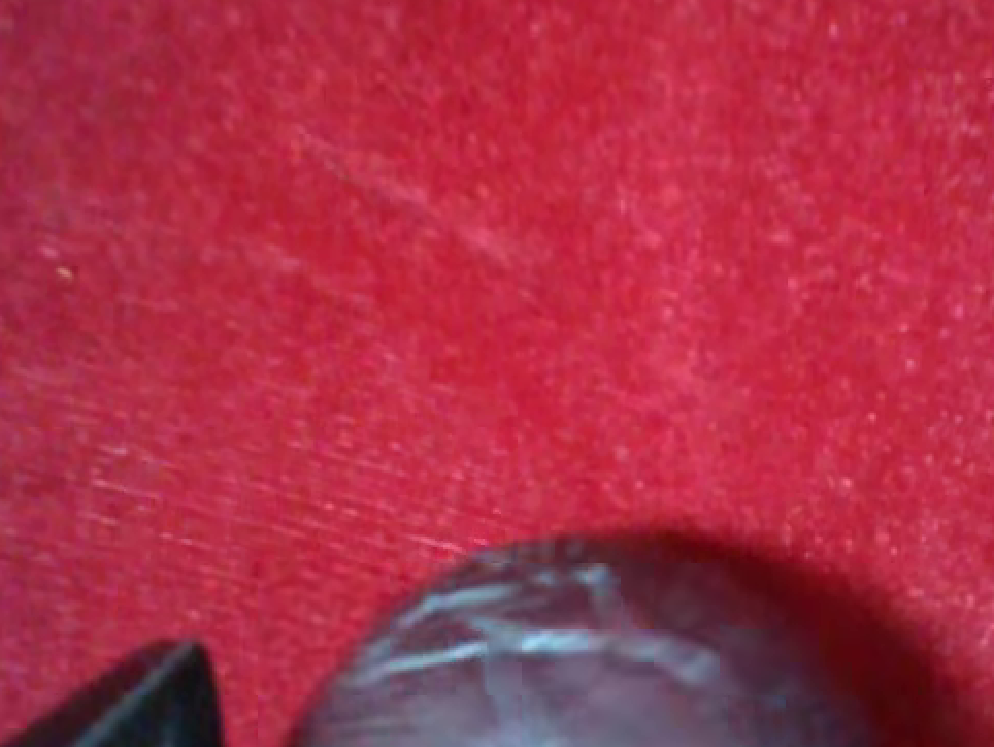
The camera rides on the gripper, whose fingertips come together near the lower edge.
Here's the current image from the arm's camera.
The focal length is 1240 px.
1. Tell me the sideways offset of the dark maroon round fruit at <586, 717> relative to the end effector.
left 1.0 centimetres
